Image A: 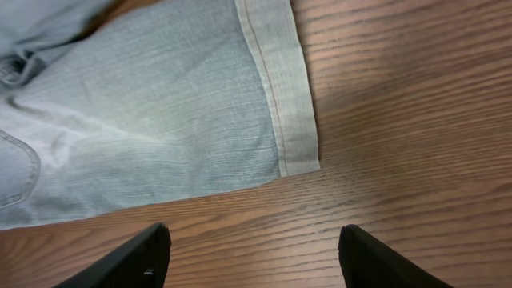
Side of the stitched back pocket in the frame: left.
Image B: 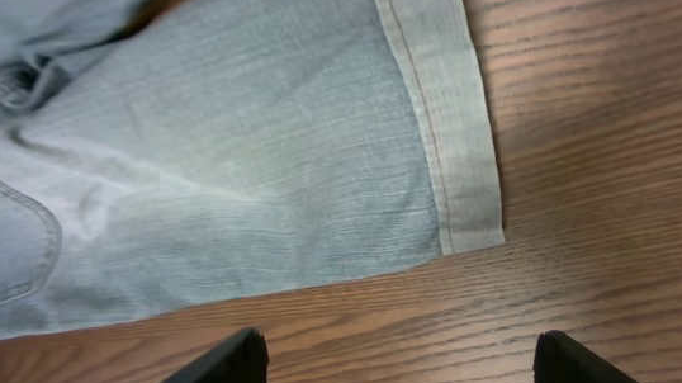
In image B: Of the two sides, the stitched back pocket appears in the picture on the left.
